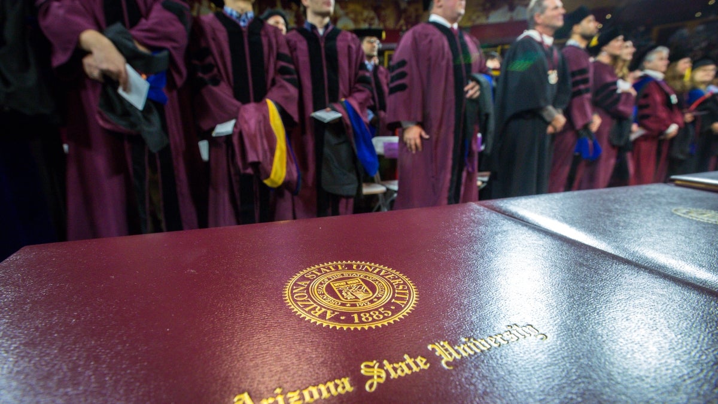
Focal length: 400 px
Prompt: What does the maroon doctoral gown @ [244, 100] measure across?
Response: Approx. 1.7 ft.

Prompt: Set the gripper width for the white paper @ [135, 88]: how wide is it?
Response: Approx. 0.4 ft.

Prompt: How far is the white paper @ [135, 88] from me, looking through this camera?
Response: Approx. 5.5 ft.

Prompt: Need to know how long the white paper @ [135, 88] is before moving on.
Response: Approx. 0.7 ft.

